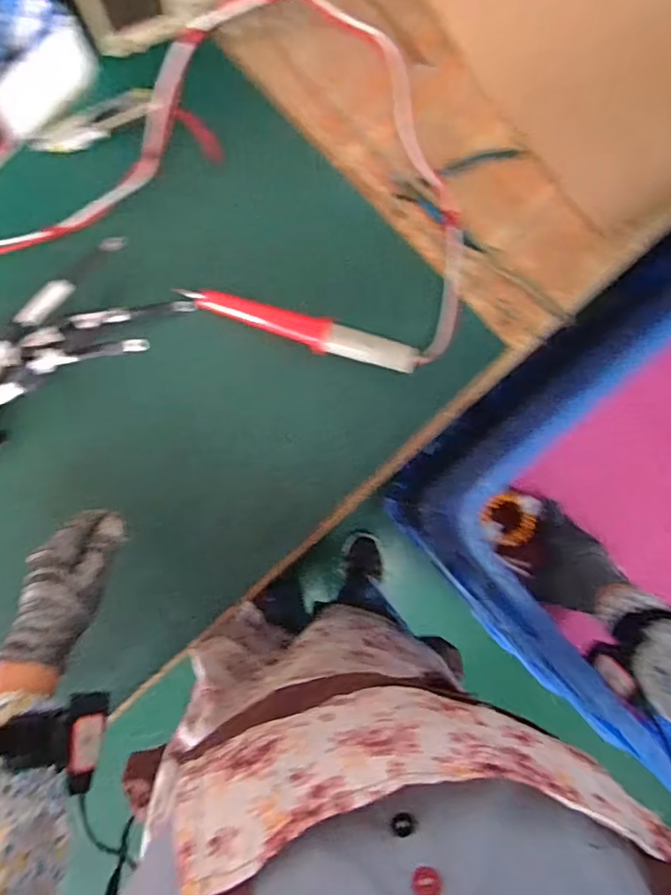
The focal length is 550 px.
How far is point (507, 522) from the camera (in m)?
0.67
